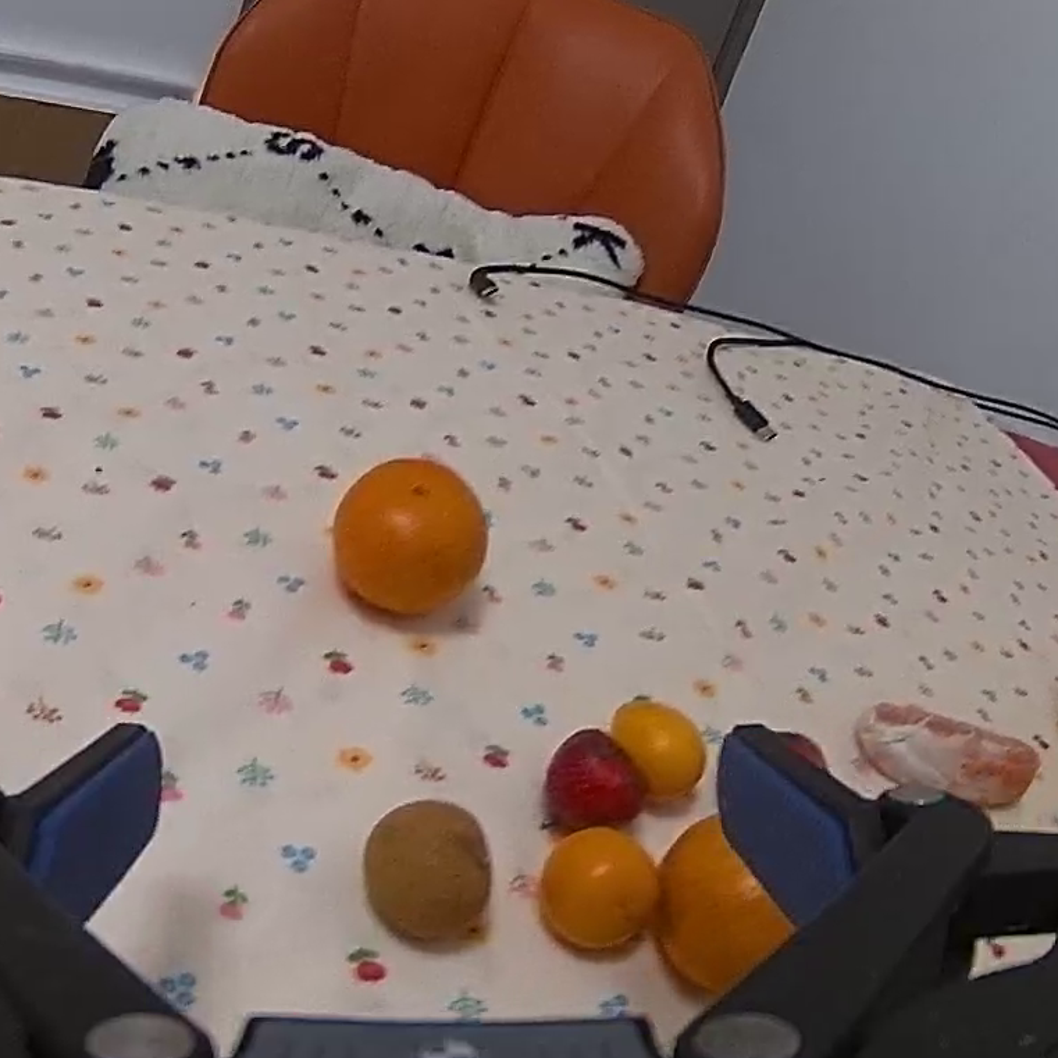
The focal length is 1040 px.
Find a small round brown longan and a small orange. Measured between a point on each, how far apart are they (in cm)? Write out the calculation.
Small round brown longan: pixel (427, 868), depth ≈ 19.0 cm
Small orange: pixel (412, 523), depth ≈ 26.8 cm
Offset in the image plane ≈ 6.4 cm
Depth offset = 26.8 - 19.0 = 7.8 cm
Total distance = sqrt(offset in the image plane^2 + depth offset^2) = sqrt(6.4^2 + 7.8^2) = 10.1 cm
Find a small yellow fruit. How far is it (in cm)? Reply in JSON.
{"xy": [659, 736], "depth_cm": 24.8}
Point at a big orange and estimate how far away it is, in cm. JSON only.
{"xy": [720, 918], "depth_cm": 19.2}
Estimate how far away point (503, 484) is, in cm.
36.4
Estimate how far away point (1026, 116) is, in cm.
116.3
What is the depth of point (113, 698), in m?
0.223
